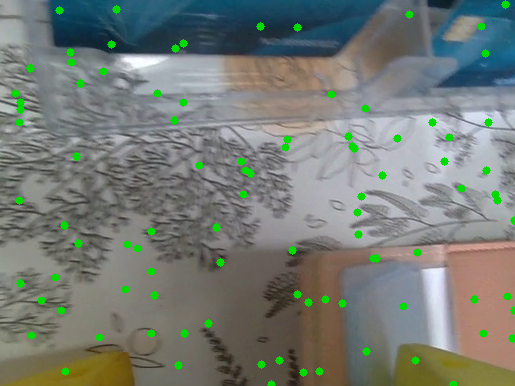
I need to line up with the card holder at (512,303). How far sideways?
For the card holder at (512,303): 92mm to the right.
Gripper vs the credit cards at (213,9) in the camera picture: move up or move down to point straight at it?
Up.
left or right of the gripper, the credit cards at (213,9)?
Confirmed: left.
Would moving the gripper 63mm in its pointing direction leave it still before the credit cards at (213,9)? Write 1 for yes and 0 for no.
0
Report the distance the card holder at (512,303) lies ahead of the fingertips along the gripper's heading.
Approx. 45mm.
